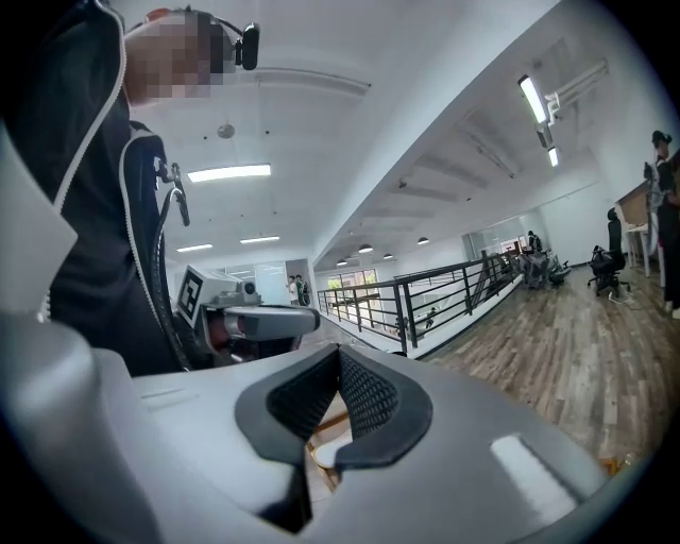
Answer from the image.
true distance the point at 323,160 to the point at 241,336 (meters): 3.59
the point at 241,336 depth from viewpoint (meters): 0.15
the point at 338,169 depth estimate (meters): 2.98
